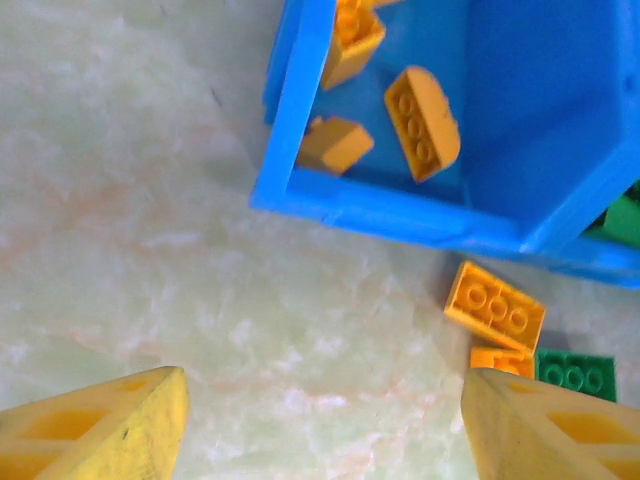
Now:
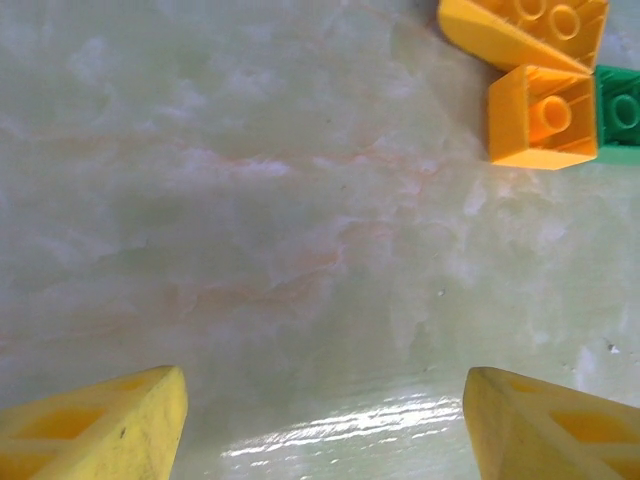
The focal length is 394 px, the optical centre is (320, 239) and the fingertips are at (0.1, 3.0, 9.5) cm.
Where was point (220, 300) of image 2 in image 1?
out of view
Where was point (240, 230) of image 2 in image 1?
[314, 442]
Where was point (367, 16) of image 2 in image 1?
[401, 299]
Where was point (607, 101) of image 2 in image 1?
[543, 369]
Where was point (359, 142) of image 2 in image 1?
[389, 383]
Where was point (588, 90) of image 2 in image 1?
[531, 363]
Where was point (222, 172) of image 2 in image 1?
[307, 404]
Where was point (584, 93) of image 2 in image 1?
[528, 365]
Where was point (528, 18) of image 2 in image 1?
[496, 319]
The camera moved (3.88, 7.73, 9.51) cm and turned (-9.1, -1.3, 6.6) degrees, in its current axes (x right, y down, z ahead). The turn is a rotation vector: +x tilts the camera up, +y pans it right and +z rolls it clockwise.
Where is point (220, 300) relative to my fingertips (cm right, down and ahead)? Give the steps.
In image 1: out of view, so can't triangulate
Depth ≈ 12.8 cm
Right of the camera = (x - centre x) × depth / focal length = (220 - 320) × 12.8 / 394 = -3.2 cm
Down from the camera = (y - centre y) × depth / focal length = (300 - 239) × 12.8 / 394 = 2.0 cm
From the fingertips = (right, down, depth) - fingertips = (-3.2, 2.0, 12.8) - (0.1, 3.0, 9.5) = (-3.3, -1.0, 3.3) cm
Is that point where the fingertips would close? no
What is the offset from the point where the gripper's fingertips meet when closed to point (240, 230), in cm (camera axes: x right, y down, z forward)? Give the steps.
In image 1: (314, 442)
Lens distortion: small
With the camera's turn undone = (314, 442) rotated by (9.1, 1.3, -6.6) degrees = (341, 367)
Shift in y = 367 - 230 = 137 px
Pixels from centre = 367 - 239 = 128 px
Depth = (focal length × move down - pixels from centre × move ahead) / shift = (394 × 7.73 - 128 × 9.51) / 137 = (3045.62 - 1217.28) / 137 = 1828.34 / 137 = 13.3 cm
Right of the camera = (x - centre x) × depth / focal length = (240 - 320) × 13.3 / 394 = -2.7 cm
Down from the camera = (y - centre y) × depth / focal length = (230 - 239) × 13.3 / 394 = -0.3 cm
From the fingertips = (right, down, depth) - fingertips = (-2.7, -0.3, 13.3) - (0.1, 3.0, 9.5) = (-2.8, -3.3, 3.8) cm
Is that point where the fingertips would close? no
